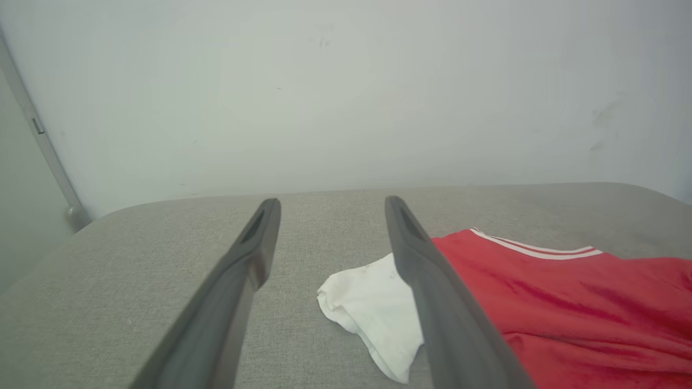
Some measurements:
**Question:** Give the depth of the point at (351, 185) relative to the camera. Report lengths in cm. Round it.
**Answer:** ~69 cm.

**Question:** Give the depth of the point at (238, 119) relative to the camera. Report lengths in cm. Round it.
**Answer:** ~59 cm.

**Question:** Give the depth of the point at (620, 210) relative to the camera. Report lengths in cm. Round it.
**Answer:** ~42 cm.

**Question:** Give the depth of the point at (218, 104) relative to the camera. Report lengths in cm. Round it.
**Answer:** ~57 cm.

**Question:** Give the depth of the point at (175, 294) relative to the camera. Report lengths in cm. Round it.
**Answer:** ~26 cm.

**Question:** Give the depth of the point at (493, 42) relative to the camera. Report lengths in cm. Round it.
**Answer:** ~57 cm.

